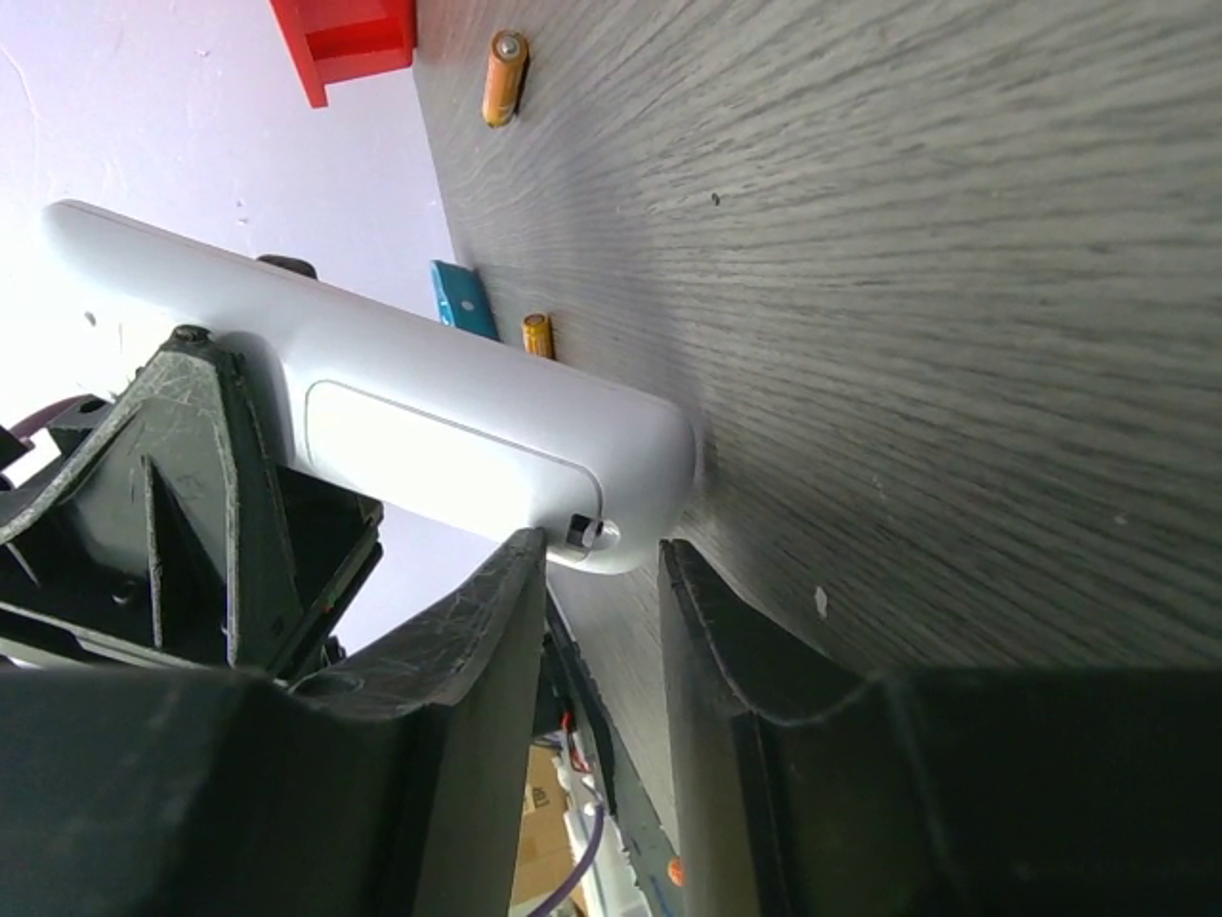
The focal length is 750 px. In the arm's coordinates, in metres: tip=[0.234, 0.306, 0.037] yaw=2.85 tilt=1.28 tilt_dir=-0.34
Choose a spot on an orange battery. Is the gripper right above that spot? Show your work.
Orange battery: pixel (506, 58)
Going straight down, the gripper lands at: (599, 548)
Error right in the image ~ -0.133 m
Error up in the image ~ 0.047 m
Image right, in the arm's axes = (cos(yaw), sin(yaw)) = (cos(2.85), sin(2.85)) = (-0.958, 0.287)
Image up, in the arm's axes = (-sin(yaw), cos(yaw)) = (-0.287, -0.958)
Move = error right * image right + error up * image up = -0.133 * (-0.958, 0.287) + 0.047 * (-0.287, -0.958) = (0.114, -0.083) m
Target = tip + move = (0.234, 0.306) + (0.114, -0.083) = (0.348, 0.223) m
Distance to move = sqrt(0.114**2 + (-0.083)**2) = 0.141 m
Lined up (within 0.02 m)? 0.141 >= 0.02, so no
